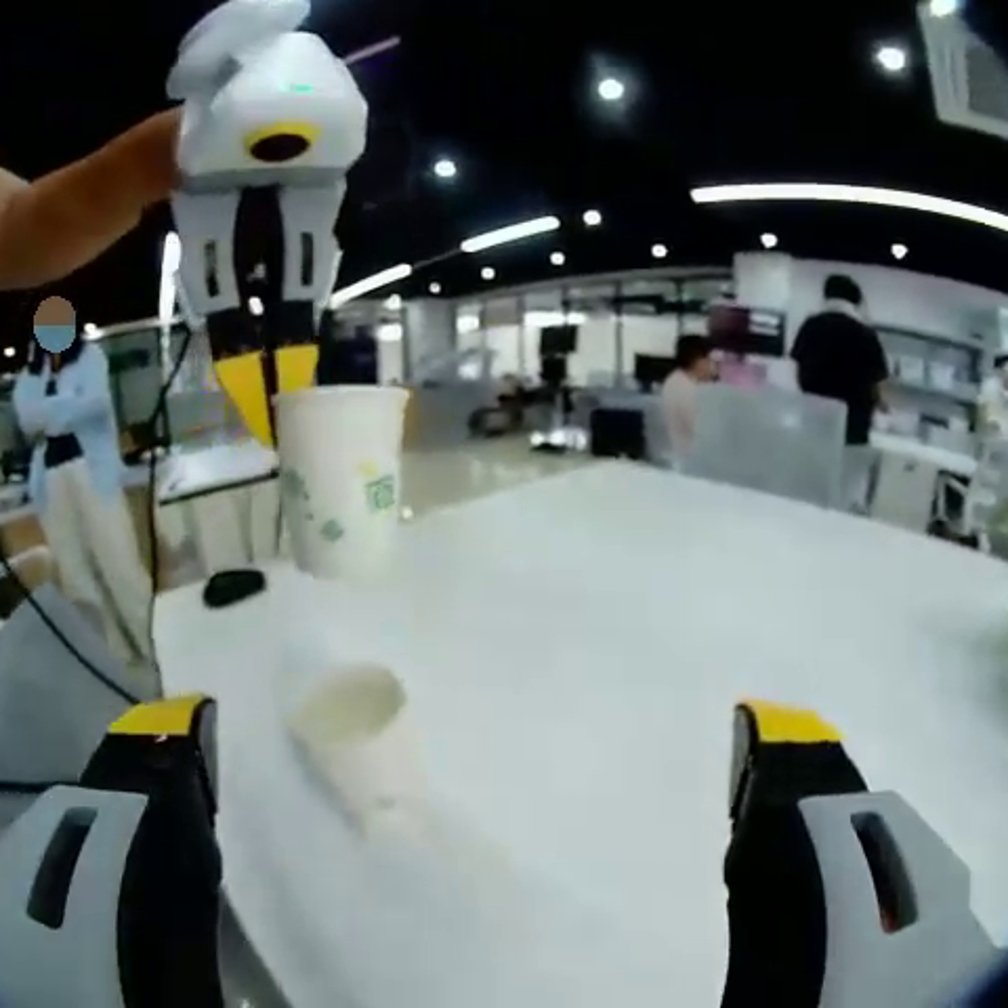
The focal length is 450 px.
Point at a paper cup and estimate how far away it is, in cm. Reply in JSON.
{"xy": [337, 429], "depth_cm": 18.4}
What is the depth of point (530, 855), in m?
0.219
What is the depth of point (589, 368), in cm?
576.4
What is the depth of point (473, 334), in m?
5.782
